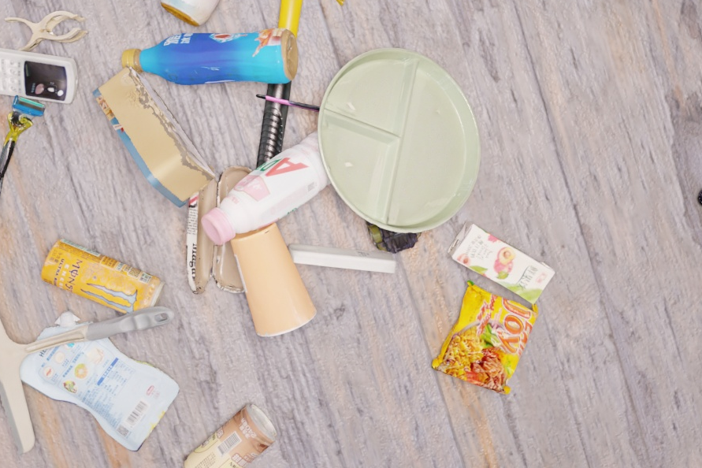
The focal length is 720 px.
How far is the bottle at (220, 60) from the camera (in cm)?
88.2
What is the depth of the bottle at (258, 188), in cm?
86.5
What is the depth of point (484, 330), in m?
0.912
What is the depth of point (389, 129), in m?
0.875
